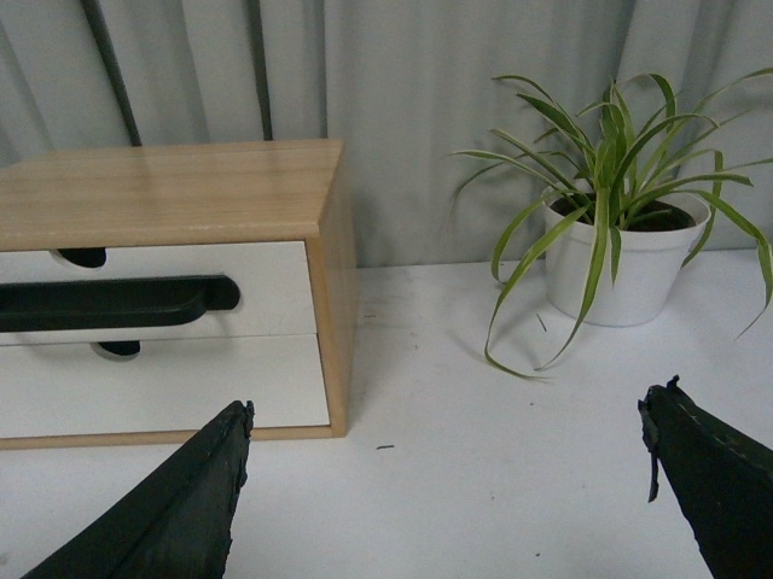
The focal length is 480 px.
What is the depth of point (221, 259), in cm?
33.9
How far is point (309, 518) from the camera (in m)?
0.373
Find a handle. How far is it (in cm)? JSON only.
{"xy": [115, 303], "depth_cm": 33.2}
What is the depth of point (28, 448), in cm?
43.5
